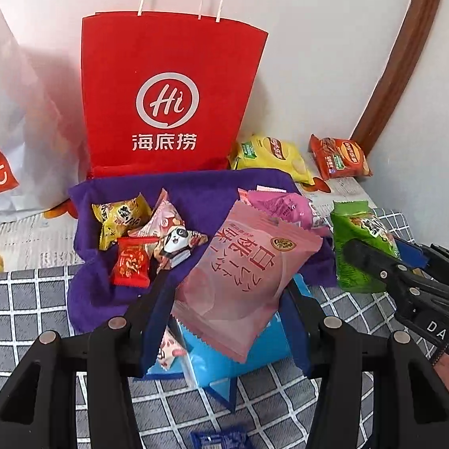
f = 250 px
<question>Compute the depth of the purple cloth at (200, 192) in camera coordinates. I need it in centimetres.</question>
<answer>39.9 centimetres.</answer>
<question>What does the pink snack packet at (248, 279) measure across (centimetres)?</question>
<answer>4.0 centimetres.</answer>
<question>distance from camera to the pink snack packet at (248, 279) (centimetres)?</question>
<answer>10.2 centimetres.</answer>
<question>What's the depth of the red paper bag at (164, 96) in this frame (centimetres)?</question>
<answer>28.6 centimetres.</answer>
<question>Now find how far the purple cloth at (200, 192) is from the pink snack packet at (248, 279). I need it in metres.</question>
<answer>0.307 metres.</answer>
